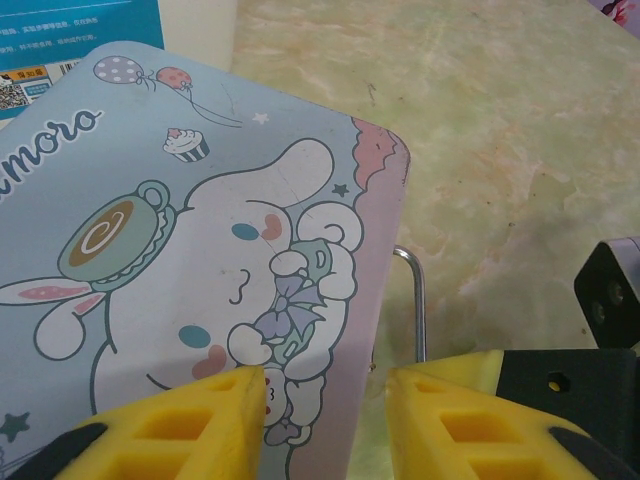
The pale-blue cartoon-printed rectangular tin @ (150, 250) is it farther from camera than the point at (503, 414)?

yes

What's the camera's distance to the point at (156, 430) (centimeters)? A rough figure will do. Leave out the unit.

7

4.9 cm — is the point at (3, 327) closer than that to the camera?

no

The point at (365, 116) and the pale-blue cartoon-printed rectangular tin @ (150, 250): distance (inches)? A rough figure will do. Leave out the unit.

8

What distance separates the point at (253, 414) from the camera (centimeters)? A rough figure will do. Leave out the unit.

8

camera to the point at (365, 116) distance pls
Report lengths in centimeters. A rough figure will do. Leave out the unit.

27

